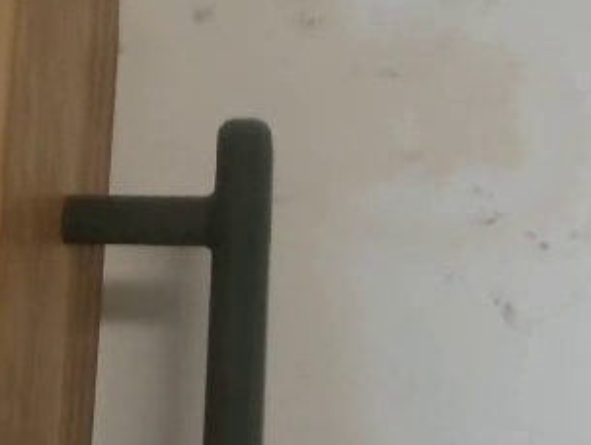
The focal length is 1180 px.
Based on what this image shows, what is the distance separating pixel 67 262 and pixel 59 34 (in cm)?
6.1

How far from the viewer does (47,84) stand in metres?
0.303

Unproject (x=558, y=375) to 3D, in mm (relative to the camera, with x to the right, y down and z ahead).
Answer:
(79, 47, 361)

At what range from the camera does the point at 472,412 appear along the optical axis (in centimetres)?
35.9

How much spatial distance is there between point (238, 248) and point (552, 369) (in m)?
0.113

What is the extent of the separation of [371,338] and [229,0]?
0.125 metres

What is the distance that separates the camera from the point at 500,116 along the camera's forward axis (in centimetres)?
38.6

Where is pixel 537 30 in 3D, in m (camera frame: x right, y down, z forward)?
(0.077, -0.061, 0.393)

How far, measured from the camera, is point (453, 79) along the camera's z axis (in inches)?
15.37

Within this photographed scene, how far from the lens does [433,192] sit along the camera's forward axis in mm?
380

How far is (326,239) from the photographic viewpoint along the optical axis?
0.377 meters

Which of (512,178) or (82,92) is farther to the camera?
(512,178)

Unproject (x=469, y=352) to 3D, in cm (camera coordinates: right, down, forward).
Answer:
(5.3, 4.0, 36.4)

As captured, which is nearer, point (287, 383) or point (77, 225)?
point (77, 225)

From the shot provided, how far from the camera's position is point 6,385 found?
0.266 m

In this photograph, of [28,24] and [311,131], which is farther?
[311,131]

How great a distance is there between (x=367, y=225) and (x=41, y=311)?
12.2 centimetres

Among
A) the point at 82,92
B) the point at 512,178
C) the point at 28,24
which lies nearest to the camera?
the point at 28,24

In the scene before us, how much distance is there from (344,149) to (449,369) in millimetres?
79

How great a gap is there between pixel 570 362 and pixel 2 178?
18.5 centimetres

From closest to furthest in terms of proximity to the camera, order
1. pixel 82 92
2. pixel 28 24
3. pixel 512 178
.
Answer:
pixel 28 24
pixel 82 92
pixel 512 178

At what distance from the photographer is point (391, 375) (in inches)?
14.31

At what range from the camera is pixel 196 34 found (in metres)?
0.400
